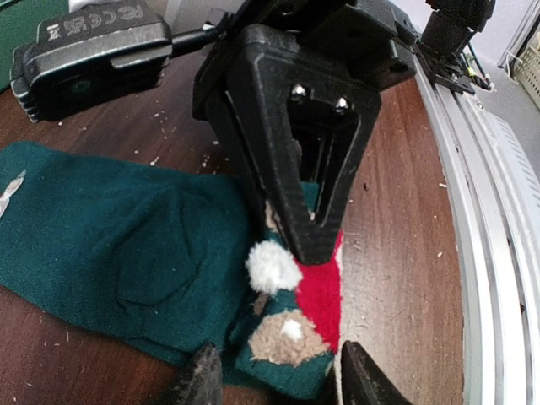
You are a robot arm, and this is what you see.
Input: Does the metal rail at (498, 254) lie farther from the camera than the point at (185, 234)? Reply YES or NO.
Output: YES
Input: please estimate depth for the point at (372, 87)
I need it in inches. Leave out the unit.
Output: 4.4
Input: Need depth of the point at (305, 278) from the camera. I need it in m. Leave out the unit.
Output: 0.094
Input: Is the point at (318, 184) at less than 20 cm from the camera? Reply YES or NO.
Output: YES
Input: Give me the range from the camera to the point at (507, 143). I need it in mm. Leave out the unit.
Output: 231
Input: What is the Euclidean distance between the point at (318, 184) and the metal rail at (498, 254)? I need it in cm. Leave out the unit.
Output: 13.6
